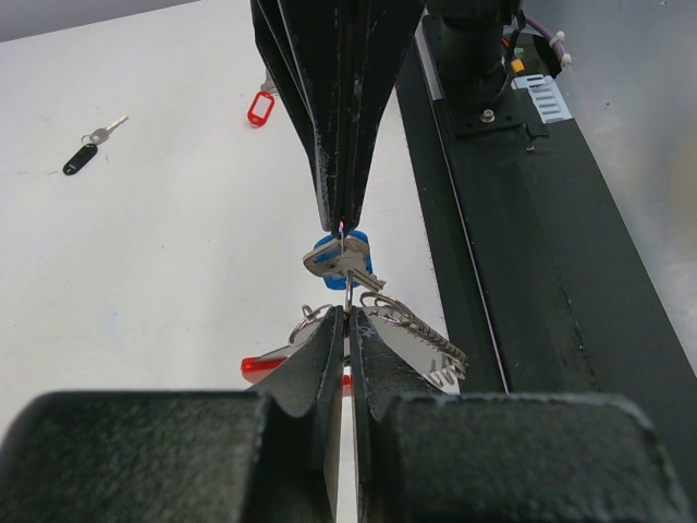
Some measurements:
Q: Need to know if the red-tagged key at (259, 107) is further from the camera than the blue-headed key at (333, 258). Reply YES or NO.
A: YES
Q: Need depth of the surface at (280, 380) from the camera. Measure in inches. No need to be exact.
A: 3
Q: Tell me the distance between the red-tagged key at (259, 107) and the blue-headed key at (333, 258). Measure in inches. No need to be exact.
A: 15
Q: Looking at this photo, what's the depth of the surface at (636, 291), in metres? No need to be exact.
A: 0.33
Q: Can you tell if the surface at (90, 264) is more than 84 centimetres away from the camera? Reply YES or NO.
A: NO
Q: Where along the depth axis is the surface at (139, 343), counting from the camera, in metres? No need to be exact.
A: 0.38
